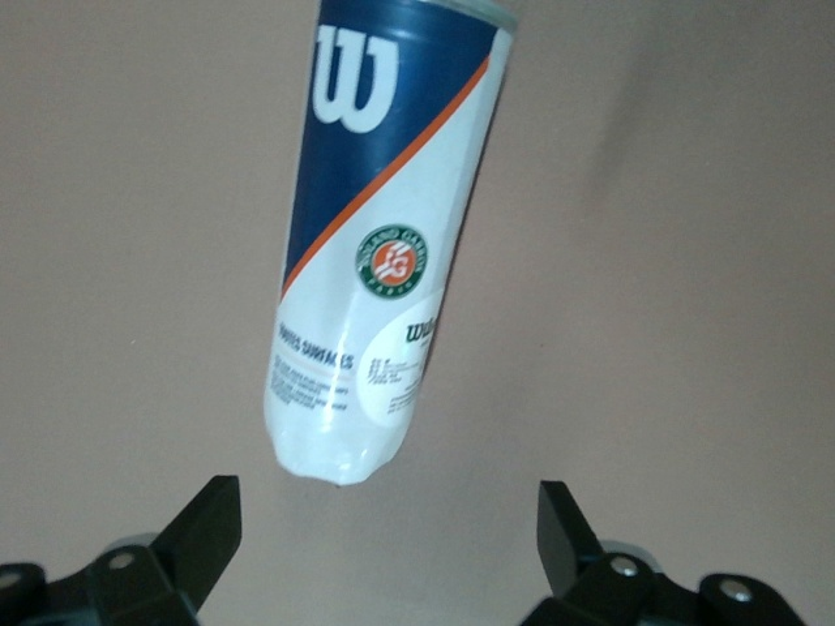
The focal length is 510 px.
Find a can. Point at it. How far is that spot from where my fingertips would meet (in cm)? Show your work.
Where the fingertips would meet: at (389, 509), depth ~ 16.4 cm
Can: at (407, 72), depth ~ 16.7 cm
Ahead = object depth - fingertip depth = 16.7 - 16.4 = 0.3 cm
Right of the fingertips ~ 0.6 cm
Down from the fingertips ~ -14.4 cm
Straight-line distance = sqrt(ahead**2 + right**2 + down**2) = sqrt(0.3**2 + 0.6**2 + (-14.4)**2) = 14.4 cm
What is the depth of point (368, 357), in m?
0.21
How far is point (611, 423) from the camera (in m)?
0.30
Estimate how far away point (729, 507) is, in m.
0.31
